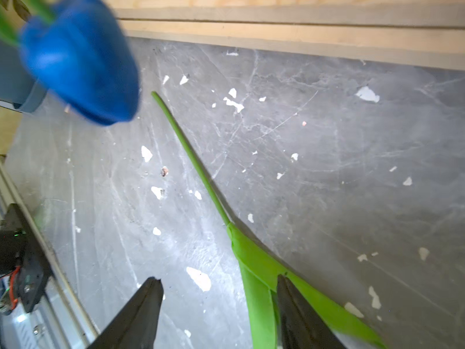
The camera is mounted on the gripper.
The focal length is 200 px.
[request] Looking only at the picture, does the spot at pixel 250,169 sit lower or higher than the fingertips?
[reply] The spot at pixel 250,169 is higher in the picture.
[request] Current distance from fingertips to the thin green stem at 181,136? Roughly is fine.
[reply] The Euclidean distance from the gripper fingertips to the thin green stem at 181,136 is 6 in.
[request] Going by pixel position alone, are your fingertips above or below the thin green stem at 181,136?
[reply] In the photo, the fingertips are below the thin green stem at 181,136.
